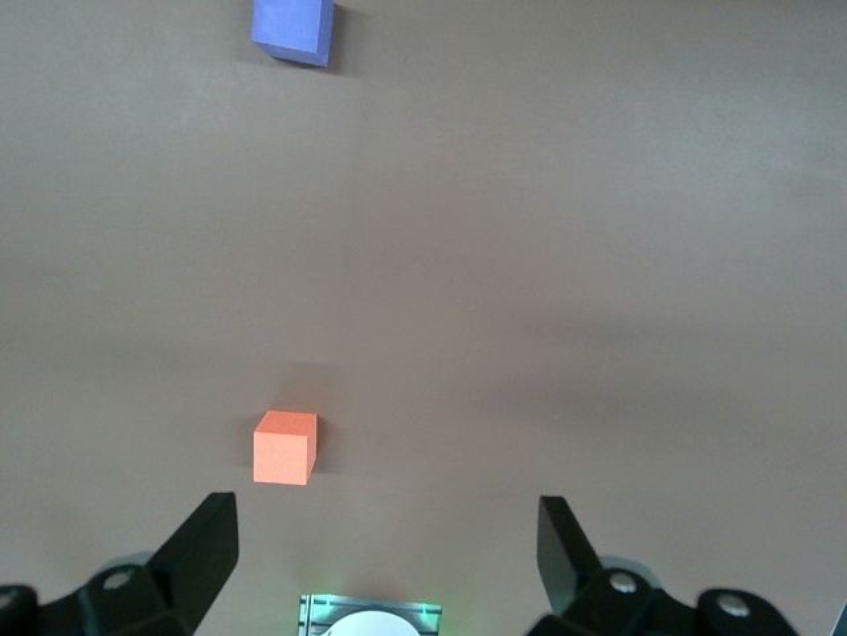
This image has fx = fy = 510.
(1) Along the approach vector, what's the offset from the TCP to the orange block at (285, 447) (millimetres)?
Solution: 396 mm
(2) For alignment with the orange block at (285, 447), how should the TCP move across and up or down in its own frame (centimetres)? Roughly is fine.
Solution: Left 14 cm, down 13 cm
